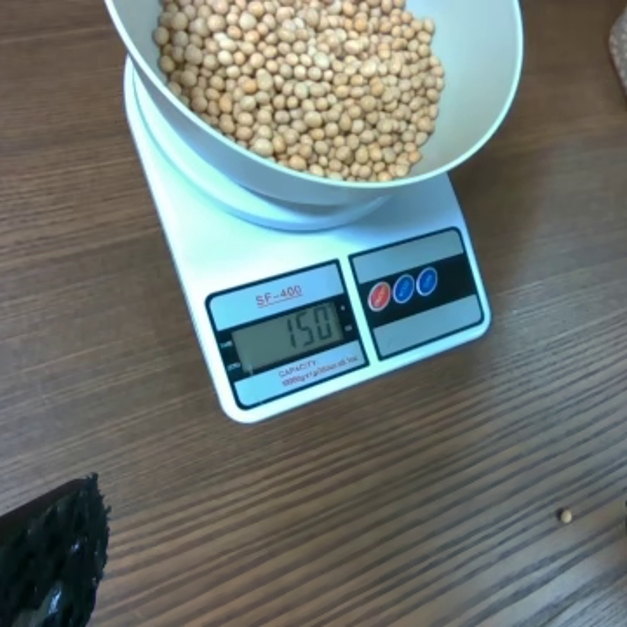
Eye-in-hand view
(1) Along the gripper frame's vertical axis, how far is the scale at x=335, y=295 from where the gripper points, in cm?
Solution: Down by 4.2 cm
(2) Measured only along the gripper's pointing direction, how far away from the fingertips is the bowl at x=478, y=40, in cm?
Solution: Roughly 22.0 cm
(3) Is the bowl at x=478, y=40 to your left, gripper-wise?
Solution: No
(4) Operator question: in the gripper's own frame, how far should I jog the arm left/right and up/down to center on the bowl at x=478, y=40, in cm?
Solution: Right by 4.5 cm; up by 7.1 cm
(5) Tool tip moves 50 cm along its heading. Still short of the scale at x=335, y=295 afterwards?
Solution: No
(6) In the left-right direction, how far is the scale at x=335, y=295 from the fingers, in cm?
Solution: Left by 2.3 cm
